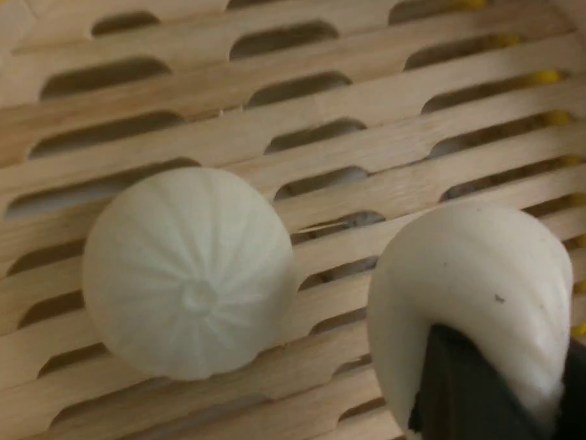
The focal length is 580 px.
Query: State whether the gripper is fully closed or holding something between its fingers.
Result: holding something
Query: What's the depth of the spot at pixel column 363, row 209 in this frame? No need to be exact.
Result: Around 7 in.
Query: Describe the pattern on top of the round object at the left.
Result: pleats radiating from the center
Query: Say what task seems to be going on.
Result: moving buns in a steamer
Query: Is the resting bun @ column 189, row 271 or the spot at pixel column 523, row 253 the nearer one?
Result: The spot at pixel column 523, row 253 is nearer.
